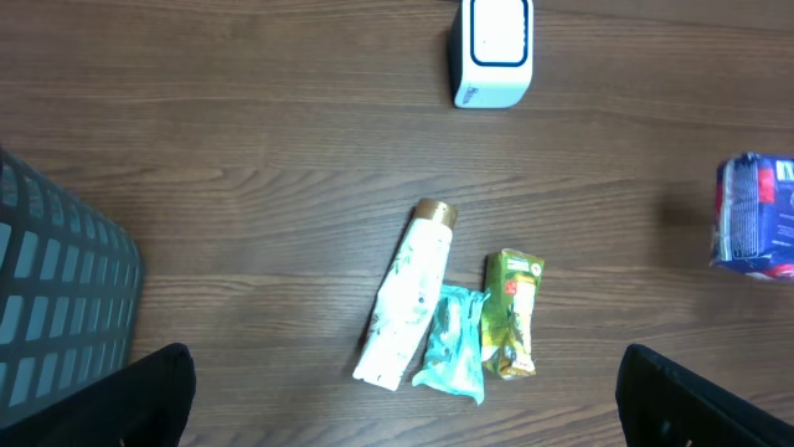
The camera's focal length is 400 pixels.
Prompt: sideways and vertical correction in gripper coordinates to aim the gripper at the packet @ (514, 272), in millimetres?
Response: 126 mm to the right, 171 mm down

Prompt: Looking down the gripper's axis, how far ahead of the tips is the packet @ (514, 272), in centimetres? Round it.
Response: 31 cm

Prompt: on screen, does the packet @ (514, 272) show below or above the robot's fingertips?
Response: above

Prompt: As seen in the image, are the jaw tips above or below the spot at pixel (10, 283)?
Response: below

